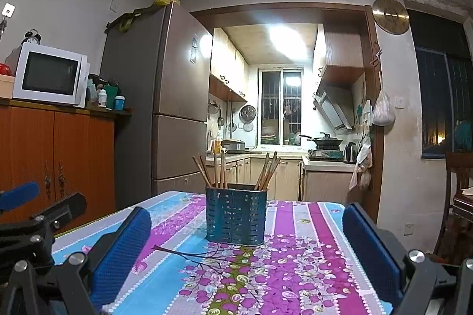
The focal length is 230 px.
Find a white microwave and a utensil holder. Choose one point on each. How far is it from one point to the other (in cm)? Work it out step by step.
White microwave: at (56, 74), depth ≈ 71.6 cm
Utensil holder: at (236, 212), depth ≈ 52.0 cm
Offset across the image ≈ 90.8 cm
Depth offset = 71.6 - 52.0 = 19.6 cm
Straight-line distance = √(offset across the image² + depth offset²) = √(90.8² + 19.6²) = 92.9 cm
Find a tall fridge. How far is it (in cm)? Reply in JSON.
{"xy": [158, 62], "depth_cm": 116.1}
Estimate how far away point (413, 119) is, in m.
1.436
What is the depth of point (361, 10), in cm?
150.7
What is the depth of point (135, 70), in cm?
121.8
